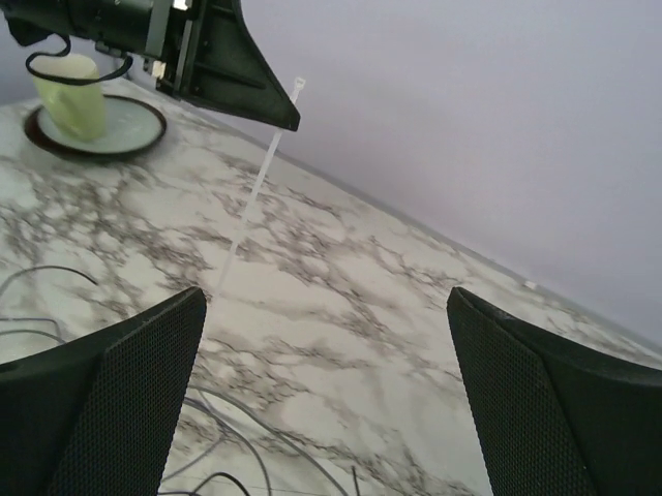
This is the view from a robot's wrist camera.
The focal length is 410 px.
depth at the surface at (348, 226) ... 62.8 centimeters
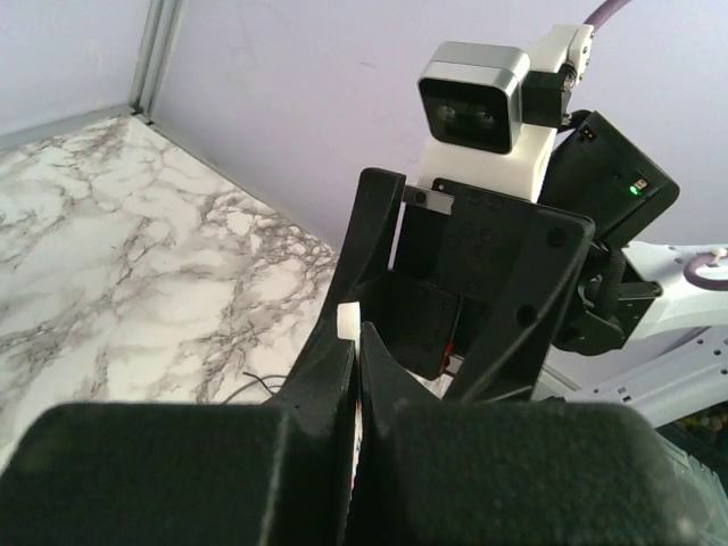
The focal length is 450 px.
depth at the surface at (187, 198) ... 65.3 centimeters
